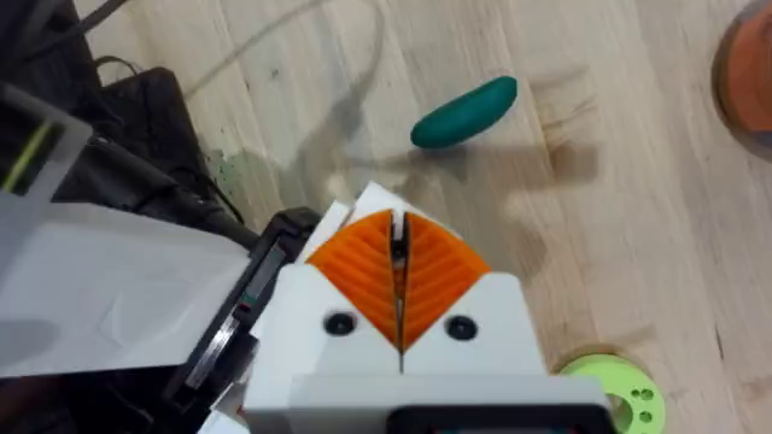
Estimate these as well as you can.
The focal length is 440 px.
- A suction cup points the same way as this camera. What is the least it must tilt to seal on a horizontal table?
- Roughly 10°
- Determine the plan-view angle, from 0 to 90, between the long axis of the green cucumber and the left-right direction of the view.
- Roughly 26°
